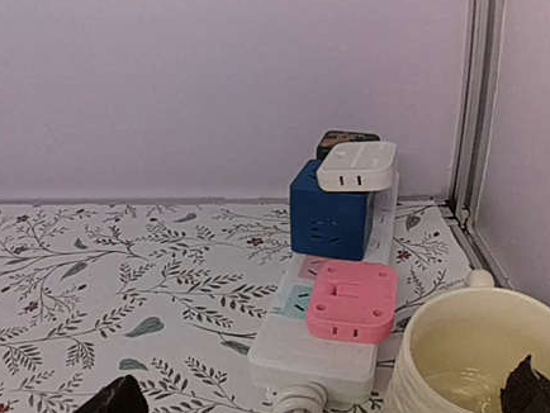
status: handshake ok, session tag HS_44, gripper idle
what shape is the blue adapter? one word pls Cube
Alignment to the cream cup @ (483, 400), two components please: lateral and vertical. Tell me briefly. About 10.0cm to the right and 13.4cm down.
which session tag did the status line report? Session tag HS_44
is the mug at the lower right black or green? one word Cream
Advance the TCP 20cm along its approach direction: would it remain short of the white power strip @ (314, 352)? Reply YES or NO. NO.
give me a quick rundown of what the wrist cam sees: A white power strip lies on a surface with a leafy print, with blue, white and pink plug adapters on it. A cream cup holding some liquid is at the lower right. Plain pale walls meet at a corner behind them.
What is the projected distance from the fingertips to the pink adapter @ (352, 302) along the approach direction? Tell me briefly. About 15.0cm along the axis.
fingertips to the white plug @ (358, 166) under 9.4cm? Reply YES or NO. NO.
